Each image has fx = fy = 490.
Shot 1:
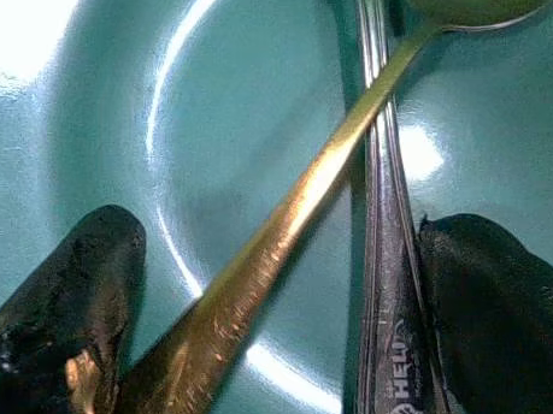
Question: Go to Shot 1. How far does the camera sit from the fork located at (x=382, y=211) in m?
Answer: 0.101 metres

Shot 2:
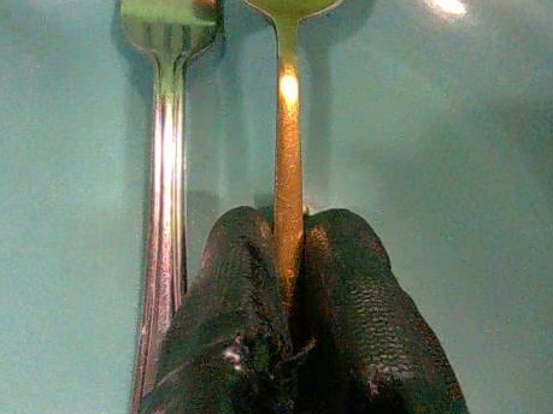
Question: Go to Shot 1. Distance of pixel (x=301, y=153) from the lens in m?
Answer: 0.111 metres

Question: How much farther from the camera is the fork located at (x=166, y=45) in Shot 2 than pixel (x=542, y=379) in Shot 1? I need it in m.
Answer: 0.042 metres

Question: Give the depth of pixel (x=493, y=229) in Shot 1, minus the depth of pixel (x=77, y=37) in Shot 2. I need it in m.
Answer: -0.026 metres

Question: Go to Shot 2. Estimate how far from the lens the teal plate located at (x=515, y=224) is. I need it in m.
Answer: 0.111 metres

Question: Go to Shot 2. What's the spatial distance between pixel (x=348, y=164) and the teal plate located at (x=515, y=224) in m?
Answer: 0.039 metres

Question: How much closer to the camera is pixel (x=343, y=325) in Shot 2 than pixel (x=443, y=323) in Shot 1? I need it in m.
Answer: 0.025 metres

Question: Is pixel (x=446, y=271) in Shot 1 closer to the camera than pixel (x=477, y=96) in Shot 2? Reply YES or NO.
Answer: YES

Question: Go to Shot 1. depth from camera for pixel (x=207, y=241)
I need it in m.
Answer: 0.107 metres

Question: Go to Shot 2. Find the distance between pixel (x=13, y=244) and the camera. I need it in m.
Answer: 0.100 metres

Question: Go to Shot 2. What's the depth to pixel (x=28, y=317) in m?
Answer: 0.097 metres

